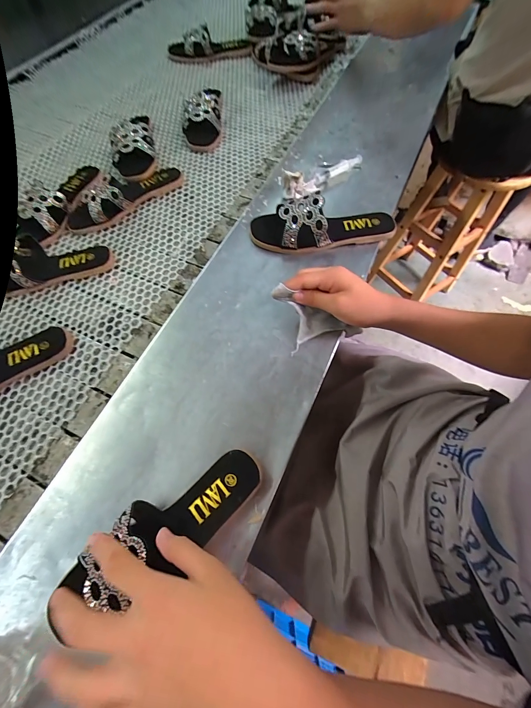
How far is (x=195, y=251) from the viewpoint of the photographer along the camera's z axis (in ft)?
1.700

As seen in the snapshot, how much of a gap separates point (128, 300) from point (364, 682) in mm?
524

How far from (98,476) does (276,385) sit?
0.797 feet

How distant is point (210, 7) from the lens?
3.028ft

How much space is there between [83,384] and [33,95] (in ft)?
2.848

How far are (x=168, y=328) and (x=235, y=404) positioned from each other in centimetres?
15.1

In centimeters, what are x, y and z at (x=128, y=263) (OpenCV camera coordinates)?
(-24.6, -16.4, 50.8)

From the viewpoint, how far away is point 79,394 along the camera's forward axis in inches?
16.11

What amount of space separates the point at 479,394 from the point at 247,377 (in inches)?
14.22

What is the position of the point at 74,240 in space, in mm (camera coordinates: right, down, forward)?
(-362, -215, 536)

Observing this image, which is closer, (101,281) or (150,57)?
(101,281)

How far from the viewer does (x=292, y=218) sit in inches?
17.50

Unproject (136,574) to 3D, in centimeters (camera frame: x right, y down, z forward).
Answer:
(-9.9, 16.9, 21.6)

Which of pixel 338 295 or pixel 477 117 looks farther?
pixel 477 117

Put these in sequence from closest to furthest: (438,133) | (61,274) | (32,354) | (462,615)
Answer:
(462,615) → (32,354) → (61,274) → (438,133)

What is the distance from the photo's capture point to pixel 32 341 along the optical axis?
0.425 metres

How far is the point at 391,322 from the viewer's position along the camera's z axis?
0.380m

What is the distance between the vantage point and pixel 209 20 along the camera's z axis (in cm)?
94.0

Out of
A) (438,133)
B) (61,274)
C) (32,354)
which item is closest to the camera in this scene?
(32,354)

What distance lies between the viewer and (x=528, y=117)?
586 mm

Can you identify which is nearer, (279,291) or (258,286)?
(279,291)

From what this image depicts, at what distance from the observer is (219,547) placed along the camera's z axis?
309 millimetres

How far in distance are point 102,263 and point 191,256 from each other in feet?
0.512
